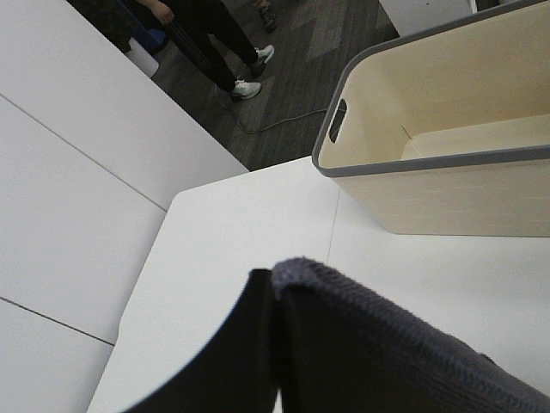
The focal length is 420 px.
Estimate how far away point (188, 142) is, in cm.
148.3
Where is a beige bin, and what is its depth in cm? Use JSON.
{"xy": [440, 144], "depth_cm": 76.5}
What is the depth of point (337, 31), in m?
2.67
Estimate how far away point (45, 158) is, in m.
1.04
